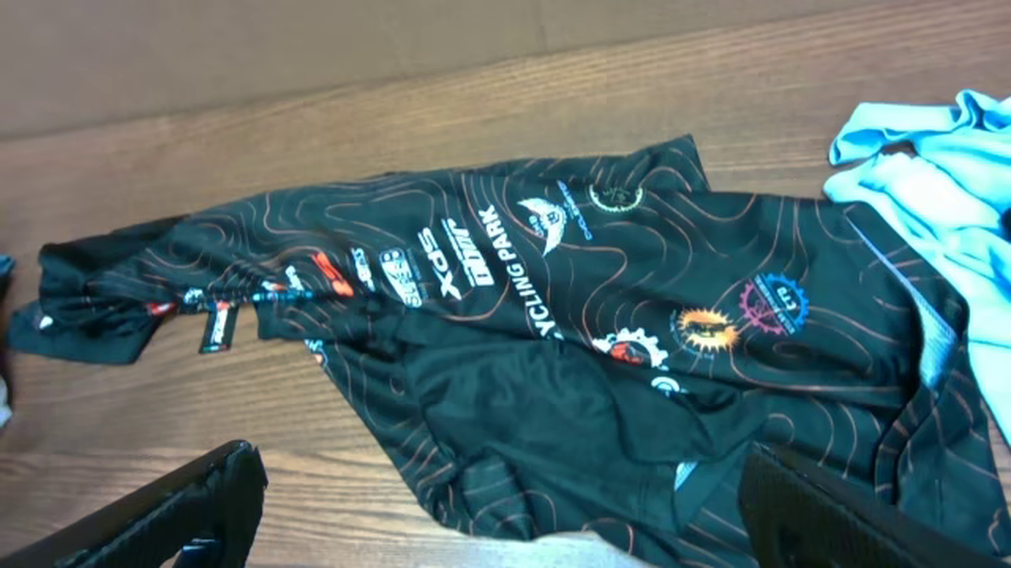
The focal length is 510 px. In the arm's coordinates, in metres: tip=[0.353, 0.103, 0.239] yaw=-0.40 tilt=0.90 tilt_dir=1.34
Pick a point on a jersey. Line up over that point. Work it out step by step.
Jersey: pixel (580, 322)
Going straight down, the gripper lands at: (583, 515)
Gap right in the picture ≈ 0.005 m
Gap up in the picture ≈ 0.125 m
Picture right, in the arm's axes = (cos(yaw), sin(yaw)) = (cos(-0.40), sin(-0.40)) = (0.921, -0.389)
Picture up, in the arm's axes = (-sin(yaw), cos(yaw)) = (0.389, 0.921)
Move = gap right * picture right + gap up * picture up = 0.005 * (0.921, -0.389) + 0.125 * (0.389, 0.921) = (0.053, 0.113) m
Goal = tip + move = (0.353, 0.103) + (0.053, 0.113) = (0.406, 0.216) m
Length of the move = sqrt(0.053^2 + 0.113^2) = 0.125 m
Lined up already (within 0.02 m)? 0.125 >= 0.02, so no
